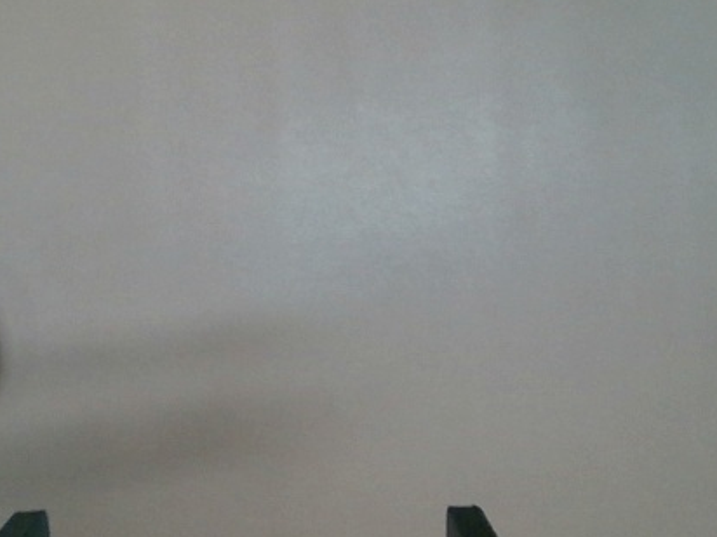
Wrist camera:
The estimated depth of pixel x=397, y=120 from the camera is 618 millimetres.
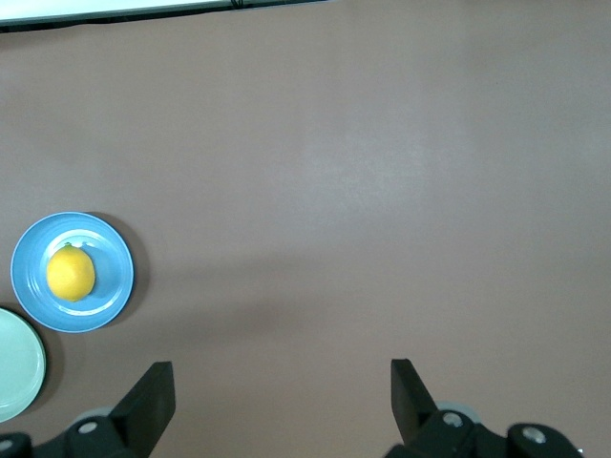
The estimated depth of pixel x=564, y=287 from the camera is 619 millimetres.
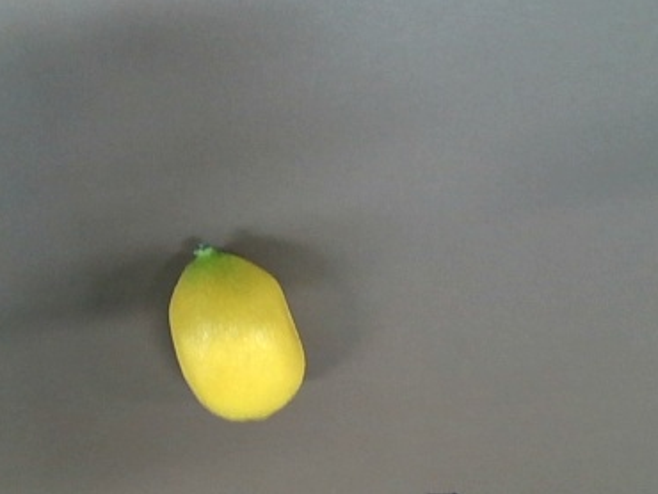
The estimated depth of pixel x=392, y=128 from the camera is 337 millimetres.
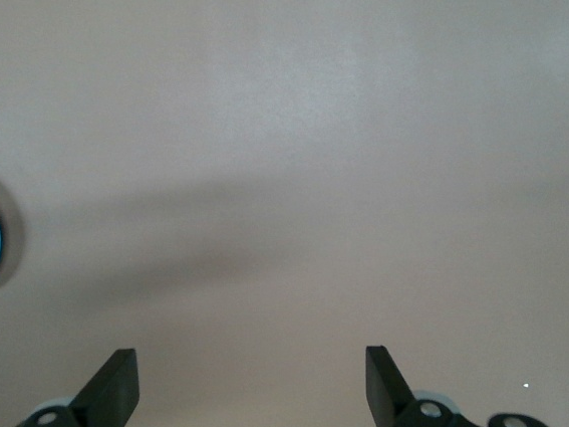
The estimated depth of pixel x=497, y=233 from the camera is 580 millimetres.
